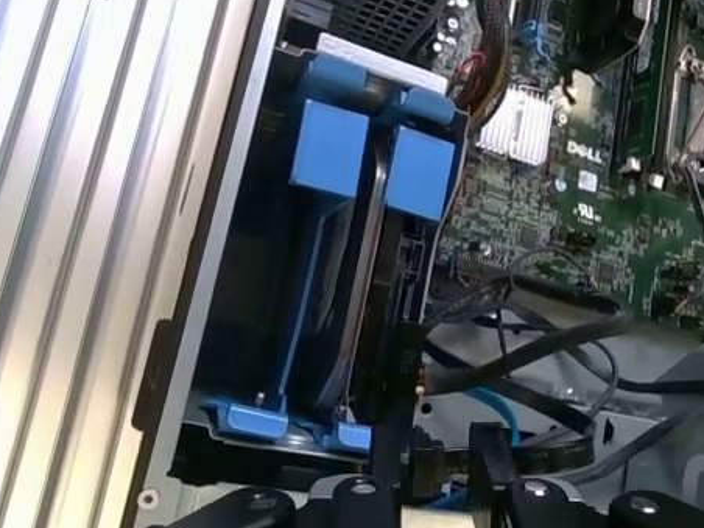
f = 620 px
Input: Estimate depth: the spot at (616, 489). In centimetres, please.
Output: 26.4
Input: How far from the camera would you say the spot at (580, 181) is, in centimetres?
Output: 36.9
Input: The spot at (198, 116) — depth, in centimetres?
Output: 33.6
Input: how far is the spot at (144, 223) from the spot at (198, 116) in real life
In centimetres, please.
Output: 6.5
Input: Which sits further from the lens, the spot at (644, 373) or the spot at (144, 223)?
Output: spot at (644, 373)
Input: From the spot at (580, 181), how far is the spot at (644, 373), in centimetres?
Output: 13.0
Input: Is the spot at (318, 273) nearer to the camera than the spot at (589, 306), or the other way round?
Output: spot at (318, 273)
